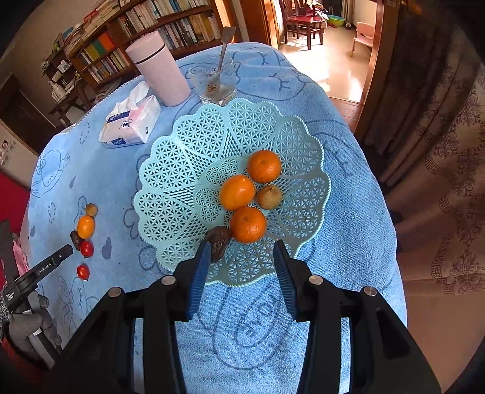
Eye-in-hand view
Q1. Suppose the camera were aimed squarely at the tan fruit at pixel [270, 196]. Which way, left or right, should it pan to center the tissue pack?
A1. Left

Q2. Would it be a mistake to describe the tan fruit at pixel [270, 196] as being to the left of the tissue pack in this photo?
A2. Yes

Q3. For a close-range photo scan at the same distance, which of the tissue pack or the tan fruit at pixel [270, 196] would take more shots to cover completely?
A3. The tissue pack

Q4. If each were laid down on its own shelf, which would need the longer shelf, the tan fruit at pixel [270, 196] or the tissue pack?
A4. The tissue pack

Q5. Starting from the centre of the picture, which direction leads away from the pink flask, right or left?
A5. Right

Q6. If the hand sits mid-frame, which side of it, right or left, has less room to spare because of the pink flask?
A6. Left

